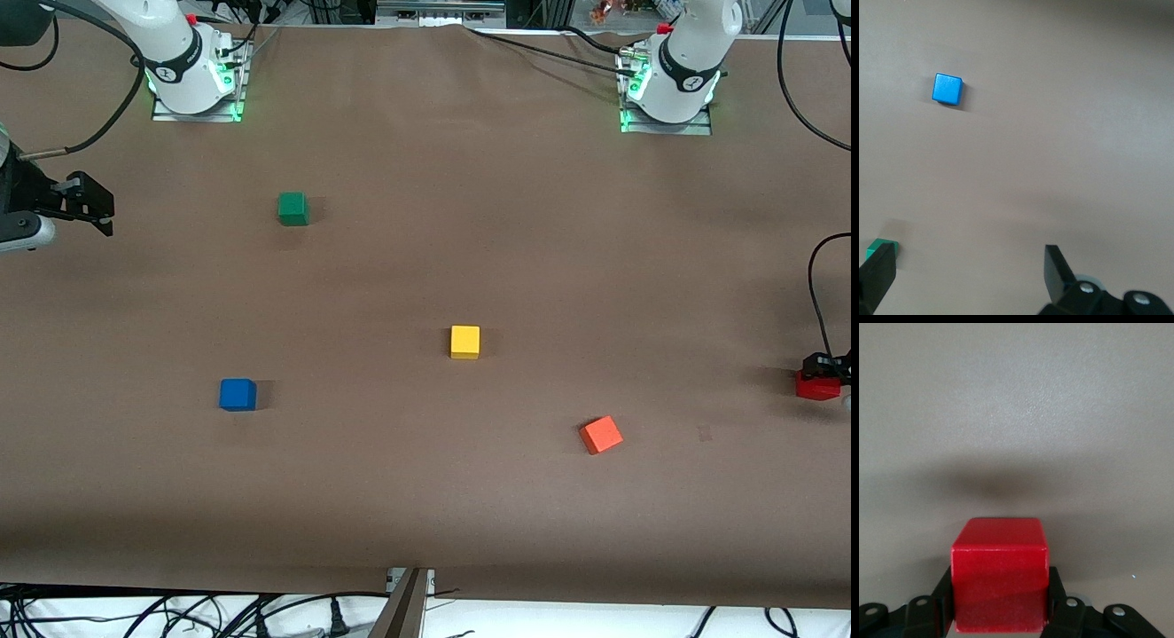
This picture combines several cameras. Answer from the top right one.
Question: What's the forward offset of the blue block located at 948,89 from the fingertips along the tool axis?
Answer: About 344 mm.

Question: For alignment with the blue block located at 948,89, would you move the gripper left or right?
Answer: Left.

